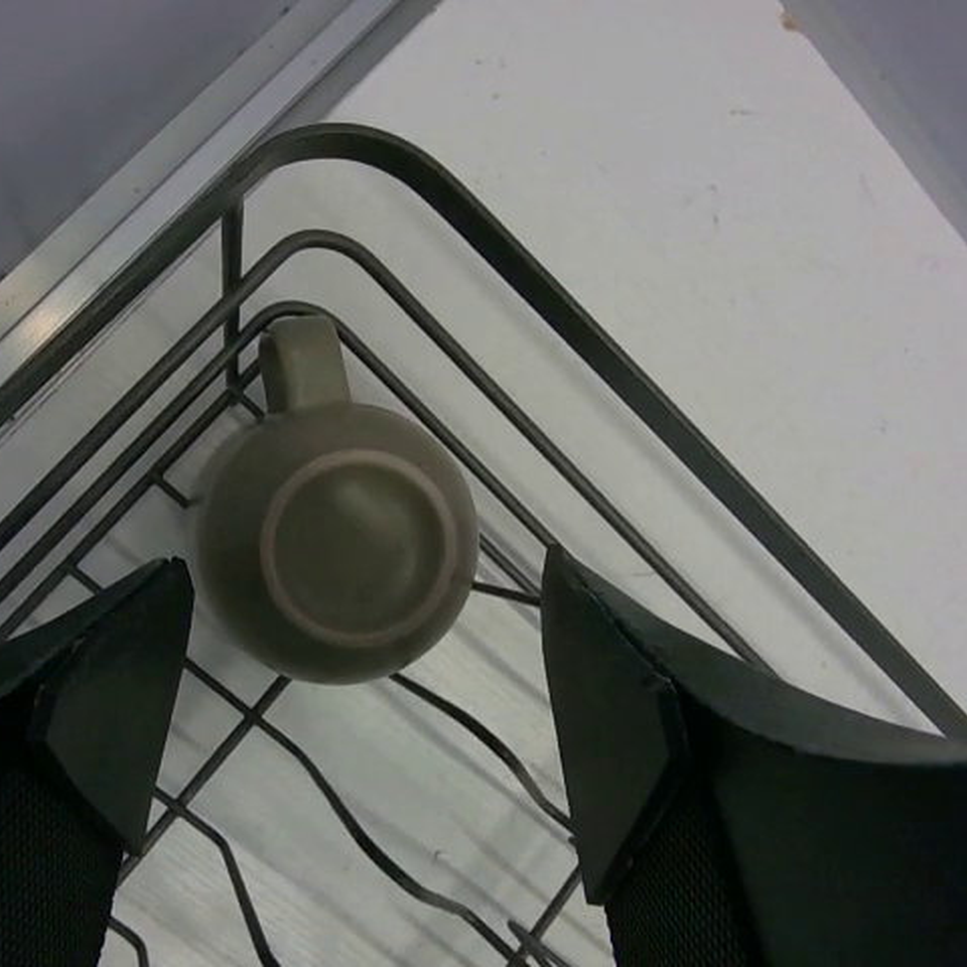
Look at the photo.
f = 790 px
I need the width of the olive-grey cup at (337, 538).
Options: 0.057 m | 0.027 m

0.057 m

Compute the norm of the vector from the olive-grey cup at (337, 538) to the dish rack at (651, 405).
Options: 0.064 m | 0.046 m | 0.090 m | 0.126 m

0.064 m

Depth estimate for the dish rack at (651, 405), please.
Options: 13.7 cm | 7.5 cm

13.7 cm

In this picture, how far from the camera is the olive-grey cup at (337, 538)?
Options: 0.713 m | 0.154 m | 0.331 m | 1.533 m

0.154 m

